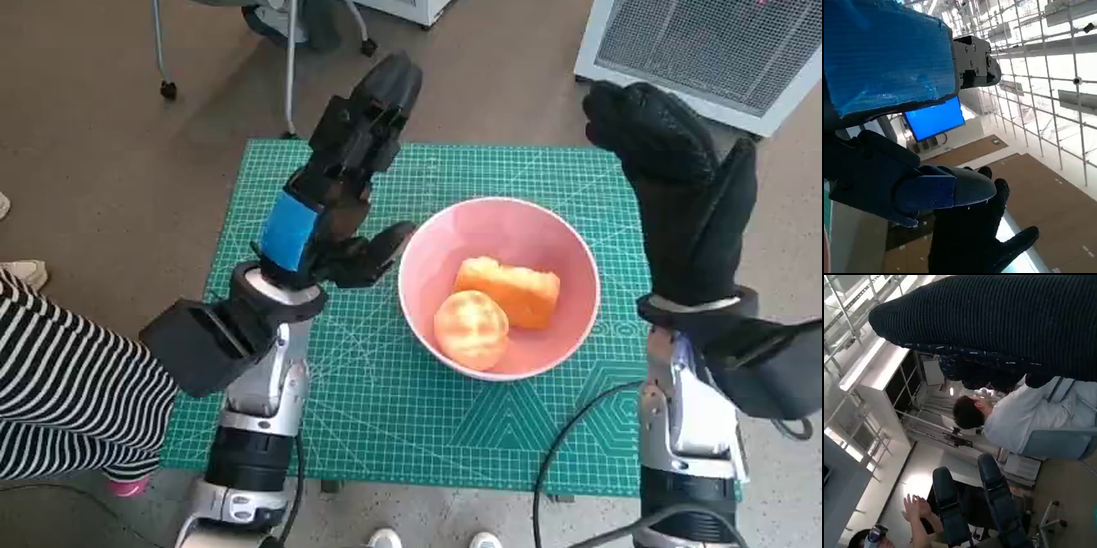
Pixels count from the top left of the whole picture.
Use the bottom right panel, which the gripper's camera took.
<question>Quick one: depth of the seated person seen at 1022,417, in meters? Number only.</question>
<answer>1.318</answer>
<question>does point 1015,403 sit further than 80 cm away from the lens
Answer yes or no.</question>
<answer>yes</answer>
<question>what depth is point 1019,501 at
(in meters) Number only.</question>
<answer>2.753</answer>
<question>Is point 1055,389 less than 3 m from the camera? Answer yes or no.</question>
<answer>yes</answer>
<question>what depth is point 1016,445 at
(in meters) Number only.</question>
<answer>1.371</answer>
